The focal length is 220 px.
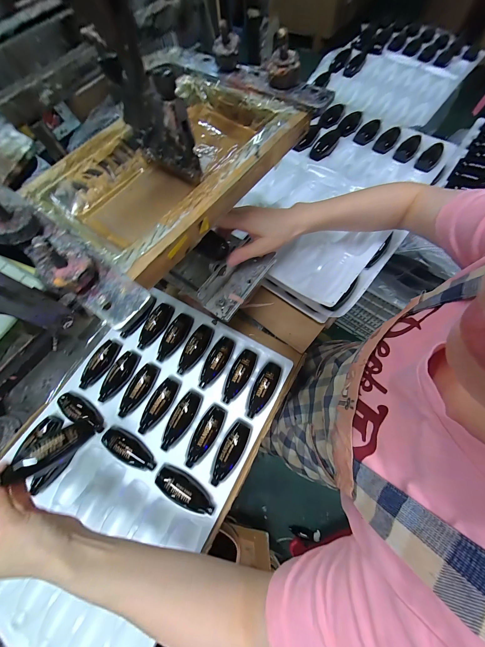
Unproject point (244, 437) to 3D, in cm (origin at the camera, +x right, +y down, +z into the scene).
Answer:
(0.3, 20.1, 39.5)

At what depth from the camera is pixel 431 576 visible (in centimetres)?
12.5

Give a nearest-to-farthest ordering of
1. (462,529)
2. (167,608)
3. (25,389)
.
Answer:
(462,529), (167,608), (25,389)

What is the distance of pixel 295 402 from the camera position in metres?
0.514

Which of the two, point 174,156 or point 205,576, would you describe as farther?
point 205,576

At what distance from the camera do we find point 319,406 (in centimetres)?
43.1

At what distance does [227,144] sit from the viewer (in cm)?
24.9

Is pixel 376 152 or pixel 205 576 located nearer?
pixel 205 576

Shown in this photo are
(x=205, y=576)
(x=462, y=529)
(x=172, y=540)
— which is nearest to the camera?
(x=462, y=529)

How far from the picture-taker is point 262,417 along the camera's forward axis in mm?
405

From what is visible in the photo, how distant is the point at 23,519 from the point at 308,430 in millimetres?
422

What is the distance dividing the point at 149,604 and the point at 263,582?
121 millimetres

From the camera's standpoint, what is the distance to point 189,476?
37.1 cm

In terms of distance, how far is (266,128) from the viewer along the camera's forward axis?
21.3 cm

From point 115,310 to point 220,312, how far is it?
0.185 m

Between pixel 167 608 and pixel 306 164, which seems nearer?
pixel 167 608

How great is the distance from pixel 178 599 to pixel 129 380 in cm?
30.8

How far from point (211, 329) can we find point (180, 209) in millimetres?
283

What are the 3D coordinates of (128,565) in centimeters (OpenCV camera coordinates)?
(-12.0, 25.3, 23.4)

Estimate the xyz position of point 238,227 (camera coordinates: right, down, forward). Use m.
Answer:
(-0.006, -0.127, 0.295)

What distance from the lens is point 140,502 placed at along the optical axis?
1.208 feet

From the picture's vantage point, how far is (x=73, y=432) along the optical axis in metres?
0.292

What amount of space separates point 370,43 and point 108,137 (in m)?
1.044
